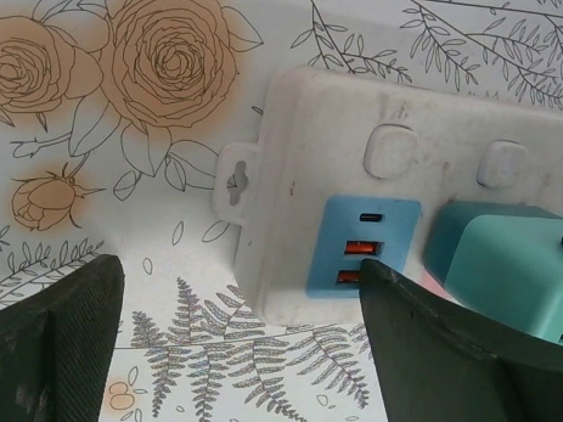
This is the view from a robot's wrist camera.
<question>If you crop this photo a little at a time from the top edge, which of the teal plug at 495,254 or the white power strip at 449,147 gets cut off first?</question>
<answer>the white power strip</answer>
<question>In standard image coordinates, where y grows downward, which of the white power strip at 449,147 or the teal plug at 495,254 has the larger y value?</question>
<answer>the teal plug</answer>
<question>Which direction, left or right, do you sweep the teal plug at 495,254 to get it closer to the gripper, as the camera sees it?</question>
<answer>left</answer>
